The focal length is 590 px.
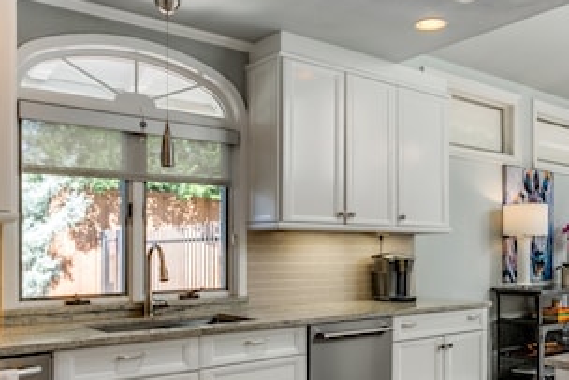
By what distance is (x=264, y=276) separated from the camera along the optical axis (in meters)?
3.72

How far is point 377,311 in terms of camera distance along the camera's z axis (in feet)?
11.0

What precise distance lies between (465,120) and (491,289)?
4.81ft

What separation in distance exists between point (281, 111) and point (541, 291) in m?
2.69

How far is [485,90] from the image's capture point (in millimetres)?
4970

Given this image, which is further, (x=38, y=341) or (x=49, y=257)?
(x=49, y=257)

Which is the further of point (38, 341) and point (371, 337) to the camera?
point (371, 337)

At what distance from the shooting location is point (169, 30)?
3.50 m

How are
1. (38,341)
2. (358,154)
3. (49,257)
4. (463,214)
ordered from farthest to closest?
(463,214) > (358,154) > (49,257) > (38,341)

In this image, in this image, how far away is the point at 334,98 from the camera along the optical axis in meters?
3.68

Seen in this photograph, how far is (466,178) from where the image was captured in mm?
4814

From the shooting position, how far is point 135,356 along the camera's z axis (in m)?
2.56

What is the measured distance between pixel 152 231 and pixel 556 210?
13.3 feet

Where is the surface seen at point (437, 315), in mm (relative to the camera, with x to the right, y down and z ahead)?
(982, 805, 3621)

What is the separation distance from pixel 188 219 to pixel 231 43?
1107 millimetres

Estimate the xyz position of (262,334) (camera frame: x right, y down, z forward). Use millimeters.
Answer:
(-102, 732, 2937)

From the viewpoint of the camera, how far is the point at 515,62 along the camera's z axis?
490 centimetres

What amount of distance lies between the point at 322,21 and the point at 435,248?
206 centimetres

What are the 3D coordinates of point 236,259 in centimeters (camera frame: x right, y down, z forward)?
(-28, 43, 361)

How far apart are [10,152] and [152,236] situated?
923 mm

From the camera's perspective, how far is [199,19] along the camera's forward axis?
3429mm

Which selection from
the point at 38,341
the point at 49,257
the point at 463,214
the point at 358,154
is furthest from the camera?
the point at 463,214

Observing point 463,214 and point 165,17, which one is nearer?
point 165,17
